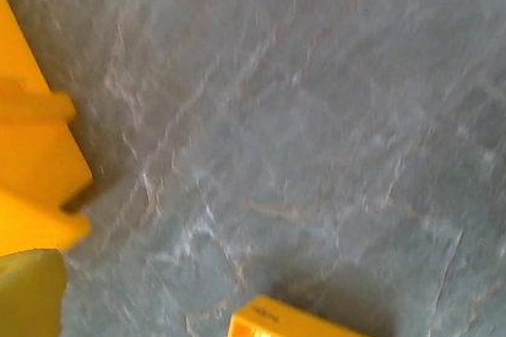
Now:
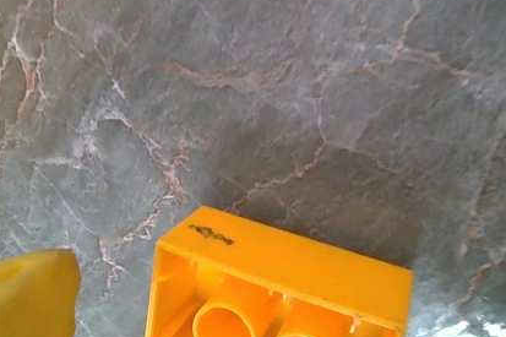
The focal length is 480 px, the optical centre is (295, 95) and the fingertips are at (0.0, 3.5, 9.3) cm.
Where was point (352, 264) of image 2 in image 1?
out of view
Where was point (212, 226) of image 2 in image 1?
[266, 308]
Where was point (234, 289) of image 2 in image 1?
out of view
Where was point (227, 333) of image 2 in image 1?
out of view
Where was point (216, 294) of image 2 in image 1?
out of view
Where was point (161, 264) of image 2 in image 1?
[232, 331]
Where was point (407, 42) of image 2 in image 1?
[391, 196]
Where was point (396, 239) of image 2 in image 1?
[386, 326]
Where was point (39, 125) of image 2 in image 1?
[153, 232]
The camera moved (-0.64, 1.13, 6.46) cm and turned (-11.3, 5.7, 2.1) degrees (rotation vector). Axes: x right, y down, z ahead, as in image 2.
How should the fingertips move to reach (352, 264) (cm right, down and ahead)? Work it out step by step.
In image 1: out of view, so can't triangulate
Depth by eye ≈ 9.7 cm
Right of the camera = (x - centre x) × depth / focal length = (352 - 295) × 9.7 / 480 = 1.2 cm
Down from the camera = (y - centre y) × depth / focal length = (264 - 95) × 9.7 / 480 = 3.4 cm
Offset = (right, down, depth) - fingertips = (1.2, 3.4, 9.7) - (0.0, 3.5, 9.3) = (1.2, -0.1, 0.4) cm
Would closing now pinch that exact spot? yes
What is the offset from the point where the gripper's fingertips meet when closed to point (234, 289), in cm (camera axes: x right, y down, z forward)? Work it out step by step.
In image 1: out of view, so can't triangulate
Depth by eye ≈ 9.3 cm
Right of the camera = (x - centre x) × depth / focal length = (234 - 295) × 9.3 / 480 = -1.2 cm
Down from the camera = (y - centre y) × depth / focal length = (289 - 95) × 9.3 / 480 = 3.8 cm
Offset = (right, down, depth) - fingertips = (-1.2, 3.8, 9.3) - (0.0, 3.5, 9.3) = (-1.2, 0.3, 0.0) cm
Would closing now pinch that exact spot? yes
